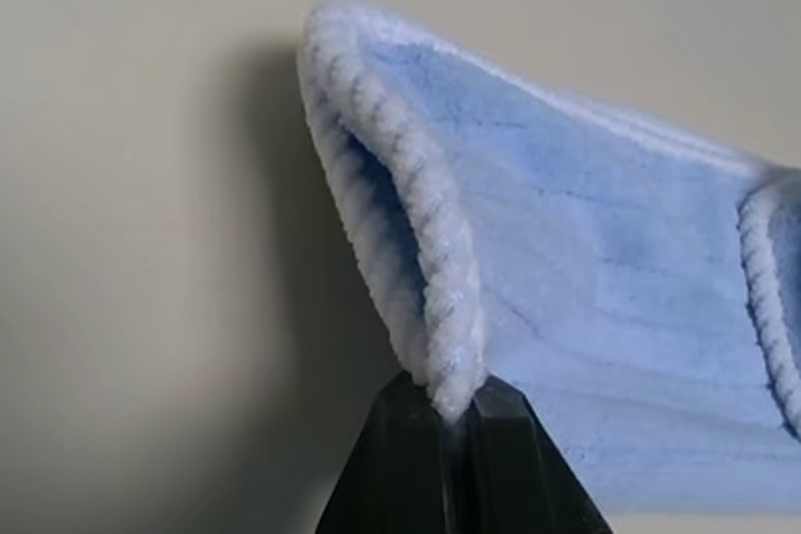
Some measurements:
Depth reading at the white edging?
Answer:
Approximately 4.4 inches.
